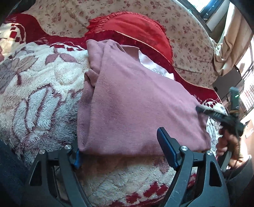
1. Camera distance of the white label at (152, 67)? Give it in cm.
28.4 centimetres
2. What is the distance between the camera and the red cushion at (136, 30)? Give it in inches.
11.1 inches
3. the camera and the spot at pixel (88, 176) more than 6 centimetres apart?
Yes
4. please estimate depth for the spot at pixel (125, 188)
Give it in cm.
9.5 centimetres
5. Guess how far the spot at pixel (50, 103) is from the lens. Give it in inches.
3.8 inches
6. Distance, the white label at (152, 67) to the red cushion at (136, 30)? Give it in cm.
15.9 centimetres
